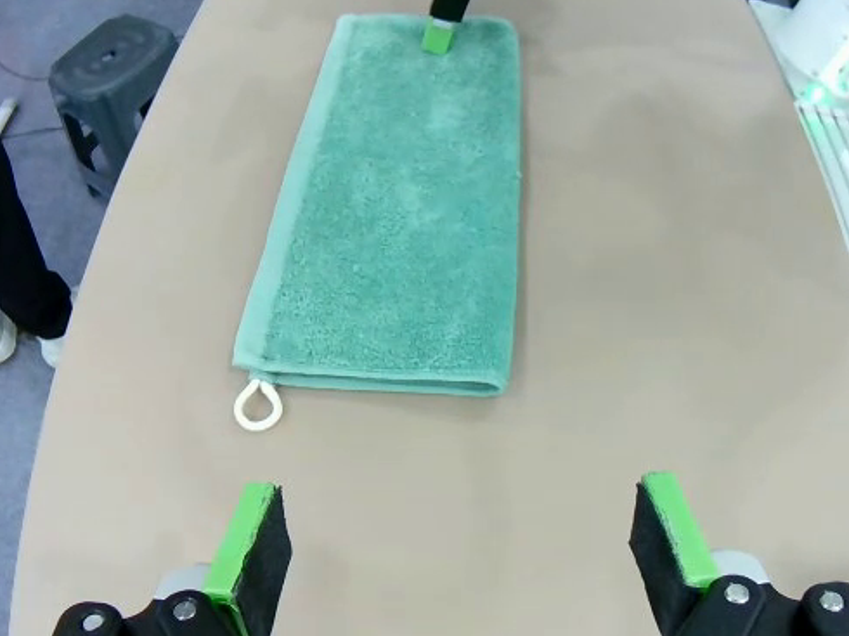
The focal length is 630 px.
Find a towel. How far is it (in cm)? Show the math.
Position in the image: (401, 214)
Endpoints: (279, 198), (518, 208)
Span in the image = sqrt((518 - 279)**2 + (208 - 198)**2) = 239 px
Physical span ~ 17.2 cm
Distance from the camera = focal length * physical span / span in the image = 630 * 17.2 / 239 = 45.3 cm
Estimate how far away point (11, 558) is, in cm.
107.4
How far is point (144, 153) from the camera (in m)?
0.457
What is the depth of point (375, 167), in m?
0.456
